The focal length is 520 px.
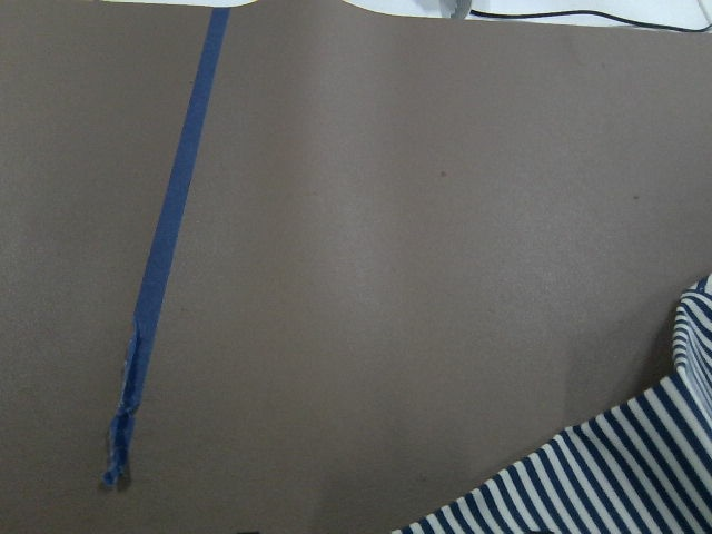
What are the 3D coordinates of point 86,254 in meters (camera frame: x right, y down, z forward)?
(-0.112, -0.007, 0.215)

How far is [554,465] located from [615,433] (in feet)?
0.078

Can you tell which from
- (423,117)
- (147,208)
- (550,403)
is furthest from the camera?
(423,117)

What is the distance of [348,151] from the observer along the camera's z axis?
0.814ft

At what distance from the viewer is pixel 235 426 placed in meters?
0.183

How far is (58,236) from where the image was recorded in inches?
8.59

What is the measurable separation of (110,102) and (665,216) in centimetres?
27.2

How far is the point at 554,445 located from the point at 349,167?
0.478ft

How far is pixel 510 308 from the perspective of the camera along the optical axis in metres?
0.211

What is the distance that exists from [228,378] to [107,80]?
0.175m

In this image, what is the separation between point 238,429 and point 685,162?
0.243 metres

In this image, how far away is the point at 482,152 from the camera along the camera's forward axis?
252 mm

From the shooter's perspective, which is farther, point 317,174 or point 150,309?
point 317,174

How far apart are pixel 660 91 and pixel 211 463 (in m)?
0.288

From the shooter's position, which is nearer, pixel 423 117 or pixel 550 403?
pixel 550 403

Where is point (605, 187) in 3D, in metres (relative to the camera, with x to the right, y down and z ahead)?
(0.118, -0.039, 0.244)

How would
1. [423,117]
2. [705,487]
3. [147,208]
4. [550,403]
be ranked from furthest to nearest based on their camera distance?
[423,117] > [147,208] > [550,403] > [705,487]

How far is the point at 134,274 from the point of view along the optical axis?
21.1 centimetres

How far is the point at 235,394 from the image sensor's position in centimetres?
18.9

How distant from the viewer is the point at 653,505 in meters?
0.172

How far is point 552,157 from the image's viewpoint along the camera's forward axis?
0.828ft

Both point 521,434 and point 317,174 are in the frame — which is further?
point 317,174

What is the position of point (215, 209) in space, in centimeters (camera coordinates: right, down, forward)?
(-6.2, -2.7, 22.8)
